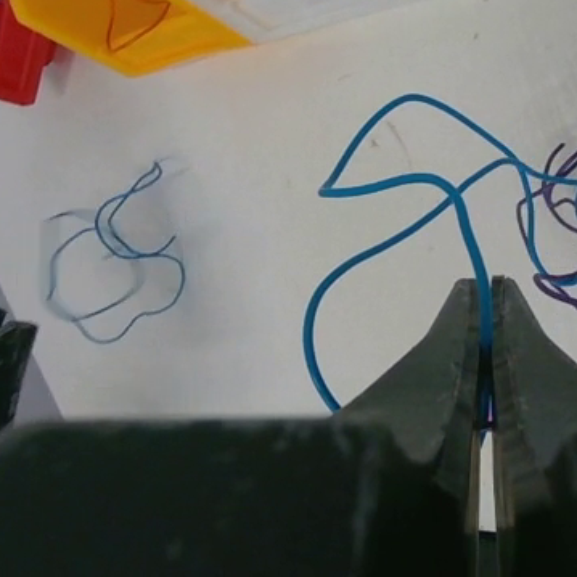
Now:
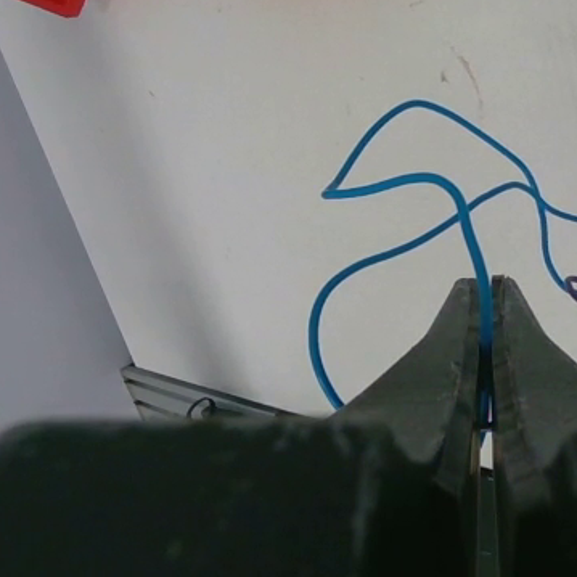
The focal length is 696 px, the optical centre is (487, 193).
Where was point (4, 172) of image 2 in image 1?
out of view
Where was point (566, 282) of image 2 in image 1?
hidden
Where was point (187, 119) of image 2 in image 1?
[134, 212]
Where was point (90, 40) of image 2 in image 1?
[35, 146]
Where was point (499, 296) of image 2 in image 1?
on the gripper
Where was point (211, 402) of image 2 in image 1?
hidden
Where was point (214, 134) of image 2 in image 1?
[162, 223]
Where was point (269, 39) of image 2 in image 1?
[209, 125]
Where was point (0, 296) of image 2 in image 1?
out of view
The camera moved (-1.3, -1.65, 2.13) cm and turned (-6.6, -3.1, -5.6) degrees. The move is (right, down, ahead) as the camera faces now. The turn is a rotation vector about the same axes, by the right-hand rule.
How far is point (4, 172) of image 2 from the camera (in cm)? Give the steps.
Same point in image 1: out of view, so can't triangulate
Estimated depth ≈ 76.1 cm
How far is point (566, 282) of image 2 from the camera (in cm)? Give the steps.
Same point in image 1: hidden, so can't triangulate
Estimated depth ≈ 33.0 cm
